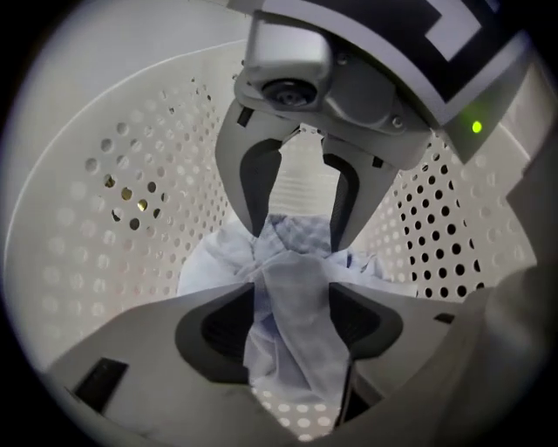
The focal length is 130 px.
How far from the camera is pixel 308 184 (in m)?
0.248

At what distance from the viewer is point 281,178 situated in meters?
0.249

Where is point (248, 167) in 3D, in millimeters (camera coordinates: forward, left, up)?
(78, 26, 33)

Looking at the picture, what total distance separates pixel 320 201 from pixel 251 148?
18.7 centimetres

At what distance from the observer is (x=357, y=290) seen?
2.64 inches

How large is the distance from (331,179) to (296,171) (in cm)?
7.3

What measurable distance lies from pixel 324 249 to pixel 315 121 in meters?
0.106

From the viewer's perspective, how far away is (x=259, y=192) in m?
0.096

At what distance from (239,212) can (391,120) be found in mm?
110

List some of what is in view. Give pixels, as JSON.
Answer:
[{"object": "blue cloth", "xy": [288, 333]}, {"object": "basket wall", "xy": [132, 184]}]

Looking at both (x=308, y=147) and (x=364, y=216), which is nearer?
(x=364, y=216)

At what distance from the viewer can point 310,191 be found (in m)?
0.243

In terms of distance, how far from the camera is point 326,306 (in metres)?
0.087

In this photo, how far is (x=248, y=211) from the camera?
0.097 meters

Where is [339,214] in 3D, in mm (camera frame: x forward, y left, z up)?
(86, -35, 3)

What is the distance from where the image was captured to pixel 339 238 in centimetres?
9.5

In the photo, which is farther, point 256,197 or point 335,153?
point 256,197

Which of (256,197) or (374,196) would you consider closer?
(374,196)
